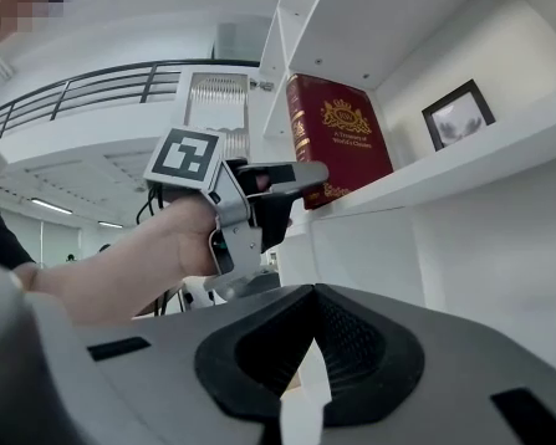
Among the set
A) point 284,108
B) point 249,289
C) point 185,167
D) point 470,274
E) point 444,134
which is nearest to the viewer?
point 185,167

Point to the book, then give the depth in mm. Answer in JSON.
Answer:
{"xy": [341, 136], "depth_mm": 248}

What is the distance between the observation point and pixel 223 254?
0.621 ft

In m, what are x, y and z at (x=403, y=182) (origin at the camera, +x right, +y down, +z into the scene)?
(0.092, -0.028, 0.116)

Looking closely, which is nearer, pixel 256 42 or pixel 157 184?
pixel 157 184

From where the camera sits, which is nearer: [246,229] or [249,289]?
[246,229]

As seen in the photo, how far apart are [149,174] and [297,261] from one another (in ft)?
1.471

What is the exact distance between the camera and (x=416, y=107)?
272mm

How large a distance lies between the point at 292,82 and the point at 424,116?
0.251 m

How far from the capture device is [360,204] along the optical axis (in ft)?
0.573

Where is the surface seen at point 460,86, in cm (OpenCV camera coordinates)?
(29.3, -21.6, 16.5)

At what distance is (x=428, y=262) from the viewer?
341 millimetres

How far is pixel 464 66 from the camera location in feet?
0.488

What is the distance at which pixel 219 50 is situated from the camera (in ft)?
8.627

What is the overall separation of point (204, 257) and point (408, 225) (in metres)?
0.362

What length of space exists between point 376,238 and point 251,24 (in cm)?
407.0

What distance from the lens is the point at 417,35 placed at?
189 mm

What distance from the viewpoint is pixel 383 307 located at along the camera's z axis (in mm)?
76
